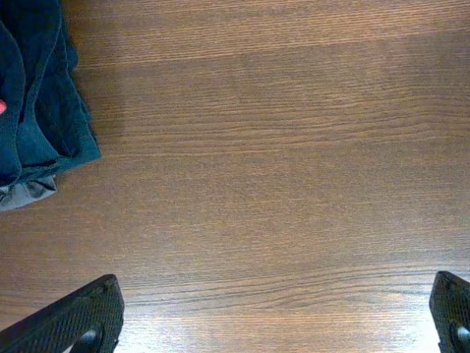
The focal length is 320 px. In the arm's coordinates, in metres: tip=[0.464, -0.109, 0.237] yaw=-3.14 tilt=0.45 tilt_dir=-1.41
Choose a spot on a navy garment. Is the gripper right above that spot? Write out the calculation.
Navy garment: at (36, 142)
Where the gripper would land: (294, 206)
Error right in the picture ≈ -0.239 m
Error up in the picture ≈ 0.060 m
Picture right, in the arm's axes = (cos(yaw), sin(yaw)) = (cos(-3.14), sin(-3.14)) = (-1.000, -0.002)
Picture up, in the arm's axes = (-sin(yaw), cos(yaw)) = (0.002, -1.000)
Move = error right * picture right + error up * picture up = -0.239 * (-1.000, -0.002) + 0.060 * (0.002, -1.000) = (0.239, -0.060) m
Target = tip + move = (0.464, -0.109) + (0.239, -0.060) = (0.703, -0.169) m
Distance to move = sqrt(0.239^2 + (-0.060)^2) = 0.246 m
Lined up (within 0.02 m)? 0.246 >= 0.02, so no
